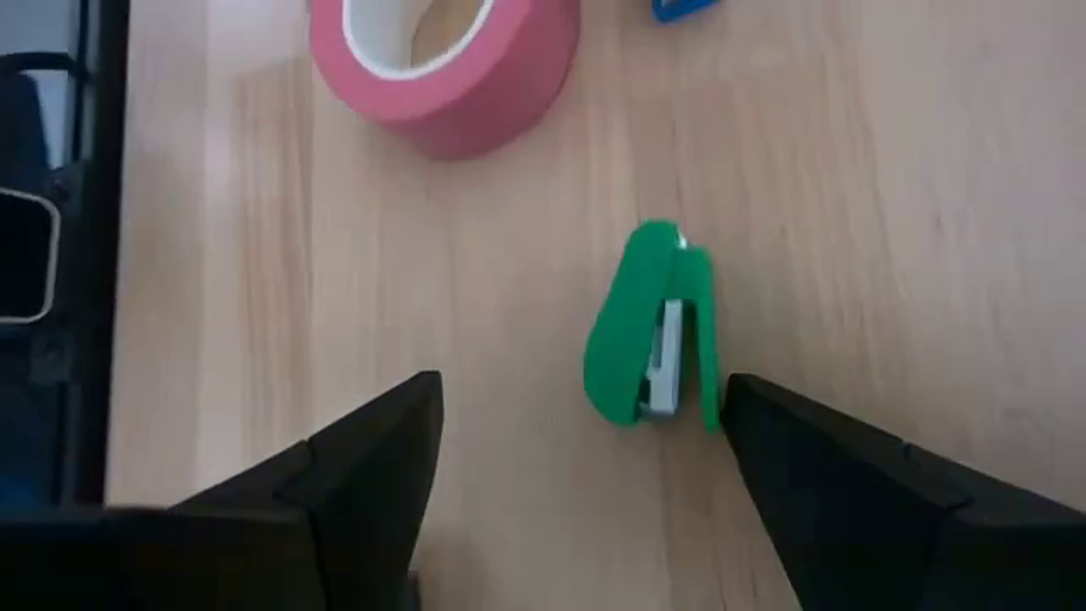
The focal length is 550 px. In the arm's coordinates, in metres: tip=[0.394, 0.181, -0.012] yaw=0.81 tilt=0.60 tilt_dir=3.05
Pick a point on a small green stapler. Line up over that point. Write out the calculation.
Small green stapler: pixel (654, 331)
Spot straight below the gripper: (594, 395)
Offset right in the image ≈ 0.014 m
Offset up in the image ≈ 0.012 m
Image right, in the arm's axes = (cos(yaw), sin(yaw)) = (cos(0.81), sin(0.81)) = (0.689, 0.724)
Image up, in the arm's axes = (-sin(yaw), cos(yaw)) = (-0.724, 0.689)
Move = offset right · image right + offset up · image up = 0.014 · (0.689, 0.724) + 0.012 · (-0.724, 0.689) = (0.001, 0.018) m
New position = tip + move = (0.394, 0.181) + (0.001, 0.018) = (0.395, 0.199) m
Length of the move = √(0.001² + 0.018²) = 0.018 m
Lined up before the move (within 0.02 m)? 0.018 < 0.02, so yes
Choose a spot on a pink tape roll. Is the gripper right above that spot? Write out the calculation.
Pink tape roll: pixel (445, 61)
Spot straight below the gripper: (594, 395)
Offset right in the image ≈ -0.023 m
Offset up in the image ≈ 0.063 m
Image right, in the arm's axes = (cos(yaw), sin(yaw)) = (cos(0.81), sin(0.81)) = (0.689, 0.724)
Image up, in the arm's axes = (-sin(yaw), cos(yaw)) = (-0.724, 0.689)
Move = offset right · image right + offset up · image up = -0.023 · (0.689, 0.724) + 0.063 · (-0.724, 0.689) = (-0.061, 0.027) m
New position = tip + move = (0.394, 0.181) + (-0.061, 0.027) = (0.333, 0.208) m
Length of the move = √((-0.061)² + 0.027²) = 0.067 m
Lined up (within 0.02 m)? 0.067 ≥ 0.02, so no
